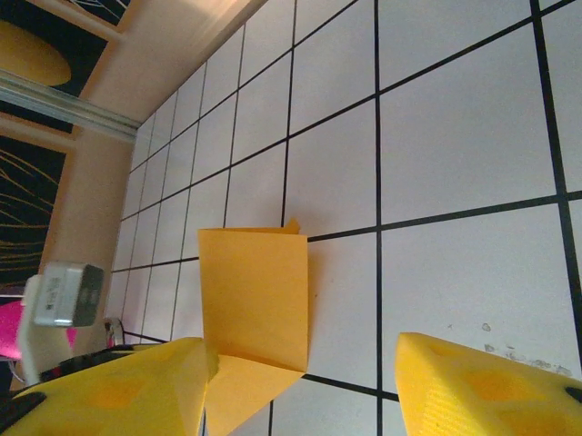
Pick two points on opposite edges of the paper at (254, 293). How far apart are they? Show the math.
Physical span: about 14.3 cm
Opposite edges: (252, 229), (260, 408)
Span in pixels = sqrt((260 - 252)^2 + (408 - 229)^2) = 179 px
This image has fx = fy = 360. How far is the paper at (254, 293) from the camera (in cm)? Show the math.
Depth = focal length * physical span / span in pixels = 360 * 14.3 / 179 = 28.8 cm
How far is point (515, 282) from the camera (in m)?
0.168
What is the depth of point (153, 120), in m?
0.679
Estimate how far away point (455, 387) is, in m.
0.063
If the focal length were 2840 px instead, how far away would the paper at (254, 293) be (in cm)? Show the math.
Depth = focal length * physical span / span in pixels = 2840 * 14.3 / 179 = 226.9 cm
